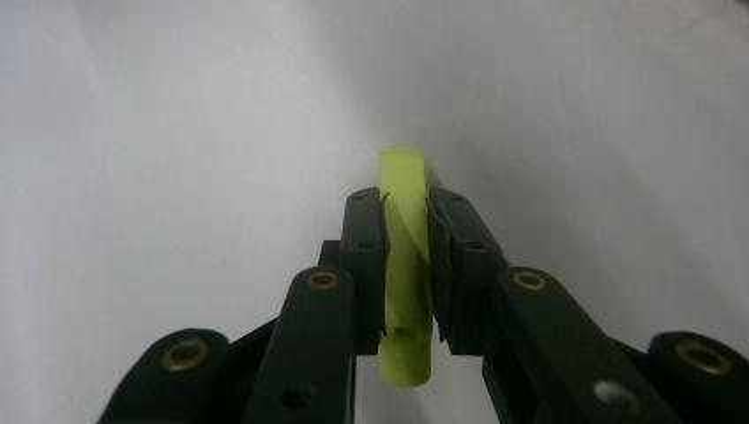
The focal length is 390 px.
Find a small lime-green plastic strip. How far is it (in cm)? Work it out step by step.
Pixel: (407, 340)
Edges: (406, 149), (406, 386)
Apparent size = 386 - 149 = 237 px
Actual size ≈ 5.9 cm
Distance = focal length × actual size / apparent size = 390 × 5.9 / 237 = 9.7 cm
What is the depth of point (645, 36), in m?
0.147
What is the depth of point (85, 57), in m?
0.157
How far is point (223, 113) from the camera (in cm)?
14.7
